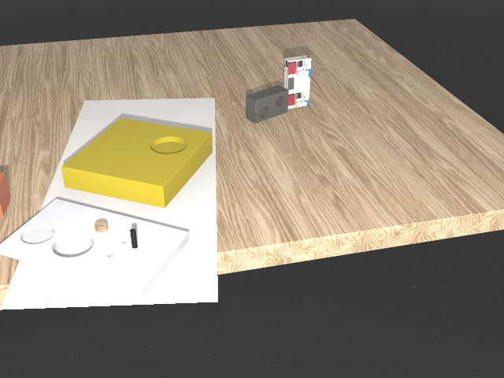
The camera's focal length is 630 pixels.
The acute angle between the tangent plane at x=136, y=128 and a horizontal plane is 0°.
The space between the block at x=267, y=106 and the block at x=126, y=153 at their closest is 10.5 centimetres.
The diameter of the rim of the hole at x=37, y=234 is 3.4 centimetres.
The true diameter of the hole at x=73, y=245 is 4.1 centimetres.
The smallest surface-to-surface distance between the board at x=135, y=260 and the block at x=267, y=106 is 29.0 centimetres.
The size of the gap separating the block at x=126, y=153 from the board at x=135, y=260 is 3.9 centimetres.
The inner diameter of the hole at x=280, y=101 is 1.5 centimetres.
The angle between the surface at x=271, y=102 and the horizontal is 89°.
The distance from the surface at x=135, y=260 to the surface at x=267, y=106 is 37.2 centimetres.
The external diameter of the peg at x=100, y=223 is 1.3 centimetres.
